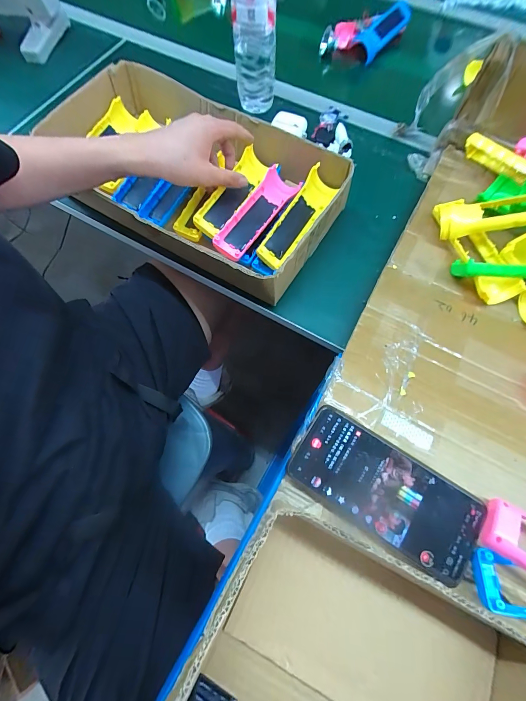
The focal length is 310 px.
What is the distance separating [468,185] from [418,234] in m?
0.123

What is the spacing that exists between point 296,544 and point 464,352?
28.3 centimetres

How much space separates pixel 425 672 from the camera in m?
0.234

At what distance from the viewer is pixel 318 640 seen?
0.789ft

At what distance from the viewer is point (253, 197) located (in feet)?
1.410

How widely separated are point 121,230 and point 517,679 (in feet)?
2.084

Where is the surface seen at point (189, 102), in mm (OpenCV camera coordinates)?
(-114, -388, 481)

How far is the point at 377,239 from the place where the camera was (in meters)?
0.456

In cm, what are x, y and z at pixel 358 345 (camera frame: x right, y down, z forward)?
(11.0, -0.6, 35.6)

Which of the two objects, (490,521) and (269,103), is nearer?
(490,521)

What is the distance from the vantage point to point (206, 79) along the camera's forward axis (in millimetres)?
615

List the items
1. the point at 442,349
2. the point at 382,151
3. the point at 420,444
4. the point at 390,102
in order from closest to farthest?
the point at 420,444, the point at 442,349, the point at 382,151, the point at 390,102

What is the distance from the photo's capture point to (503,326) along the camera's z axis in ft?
1.287

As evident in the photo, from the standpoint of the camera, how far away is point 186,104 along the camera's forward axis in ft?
1.593

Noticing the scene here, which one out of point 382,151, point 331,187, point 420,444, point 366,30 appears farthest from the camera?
point 366,30

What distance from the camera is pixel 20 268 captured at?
0.285 m

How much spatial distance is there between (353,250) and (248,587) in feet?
1.385

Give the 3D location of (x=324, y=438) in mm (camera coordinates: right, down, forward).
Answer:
(58, 83, 292)

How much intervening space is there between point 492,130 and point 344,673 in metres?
0.681

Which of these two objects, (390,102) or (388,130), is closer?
(388,130)

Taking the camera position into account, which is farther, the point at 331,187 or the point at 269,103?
the point at 269,103

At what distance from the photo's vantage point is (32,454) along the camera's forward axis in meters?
0.296

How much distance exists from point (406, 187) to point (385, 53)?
375 millimetres
